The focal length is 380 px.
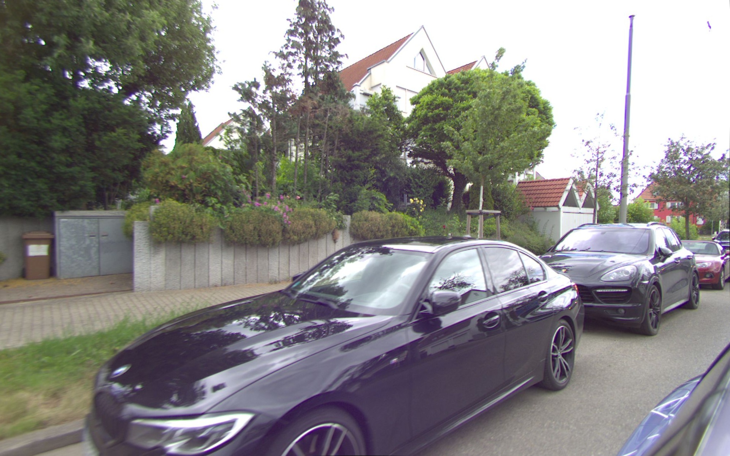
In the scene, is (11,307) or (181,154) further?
(181,154)

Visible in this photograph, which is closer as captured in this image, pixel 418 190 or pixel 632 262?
pixel 632 262

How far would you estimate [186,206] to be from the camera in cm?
729

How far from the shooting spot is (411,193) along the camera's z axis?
17.3 m

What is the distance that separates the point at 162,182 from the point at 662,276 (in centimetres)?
920

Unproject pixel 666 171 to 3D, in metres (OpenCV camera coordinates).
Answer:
(17.85, -2.92, 22.00)

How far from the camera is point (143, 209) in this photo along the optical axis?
7157mm

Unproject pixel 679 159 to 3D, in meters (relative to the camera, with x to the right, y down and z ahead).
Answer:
(18.49, -3.60, 21.88)

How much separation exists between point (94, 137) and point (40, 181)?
1.22 m

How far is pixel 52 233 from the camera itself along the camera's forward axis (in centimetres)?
758

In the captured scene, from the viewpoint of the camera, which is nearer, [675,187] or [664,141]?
[675,187]

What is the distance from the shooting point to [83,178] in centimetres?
741

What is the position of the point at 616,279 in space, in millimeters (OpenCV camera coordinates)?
(3600, 762, 5305)

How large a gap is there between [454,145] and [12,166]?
8.85m

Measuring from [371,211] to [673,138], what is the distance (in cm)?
2110

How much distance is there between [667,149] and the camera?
76.6 feet

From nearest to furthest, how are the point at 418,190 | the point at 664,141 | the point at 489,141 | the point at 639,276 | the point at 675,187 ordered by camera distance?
the point at 639,276
the point at 489,141
the point at 418,190
the point at 675,187
the point at 664,141

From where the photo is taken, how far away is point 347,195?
10815 mm

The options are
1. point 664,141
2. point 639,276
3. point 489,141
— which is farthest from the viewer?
point 664,141

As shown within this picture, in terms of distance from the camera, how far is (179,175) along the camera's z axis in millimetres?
7781

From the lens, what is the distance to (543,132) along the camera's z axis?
16.4 metres

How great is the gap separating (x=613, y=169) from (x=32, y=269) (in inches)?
636

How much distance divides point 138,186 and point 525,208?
52.4 feet
